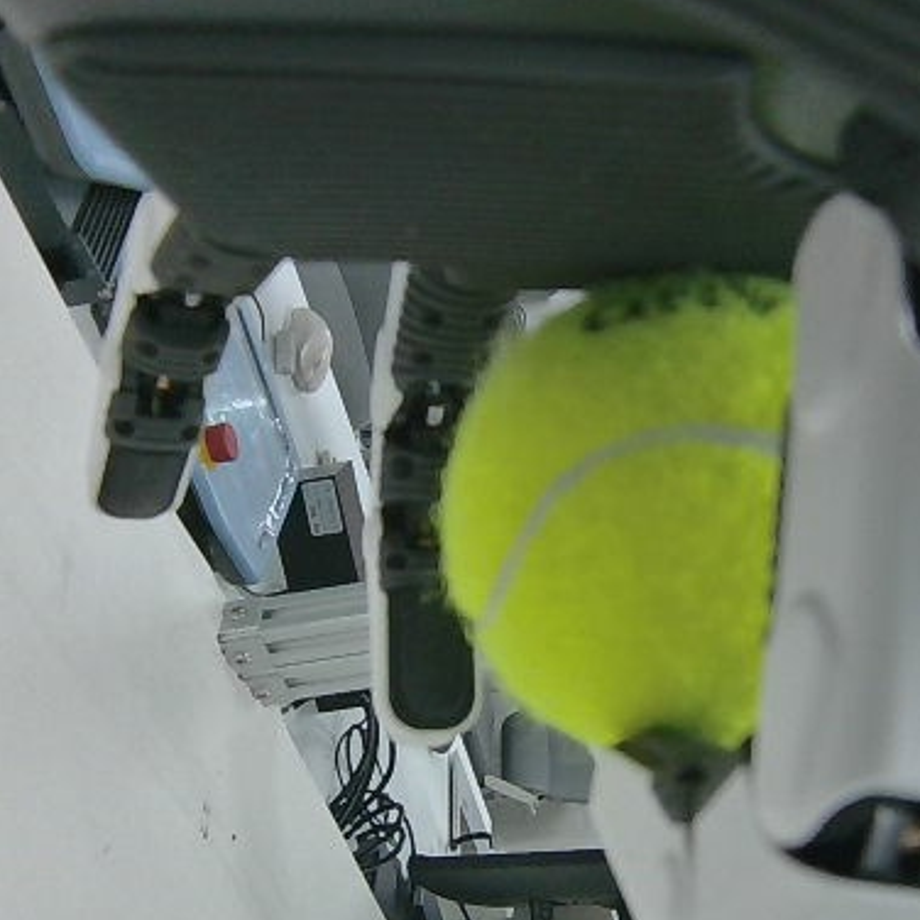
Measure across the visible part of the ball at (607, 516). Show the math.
Real size ≈ 4.7 cm
Edges: (587, 742), (630, 279)
Size in the image = √((630 − 587)² + (742 − 279)²) = 465 px
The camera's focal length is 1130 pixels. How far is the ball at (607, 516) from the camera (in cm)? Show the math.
Depth = focal length × real size ÷ size in the image = 1130 × 4.7 ÷ 465 = 11.4 cm
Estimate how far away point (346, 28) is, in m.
0.080
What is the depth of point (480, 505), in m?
0.118
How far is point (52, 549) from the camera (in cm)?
49.3
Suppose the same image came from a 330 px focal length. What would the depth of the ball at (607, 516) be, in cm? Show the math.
Depth = focal length × real size ÷ size in the image = 330 × 4.7 ÷ 465 = 3.3 cm
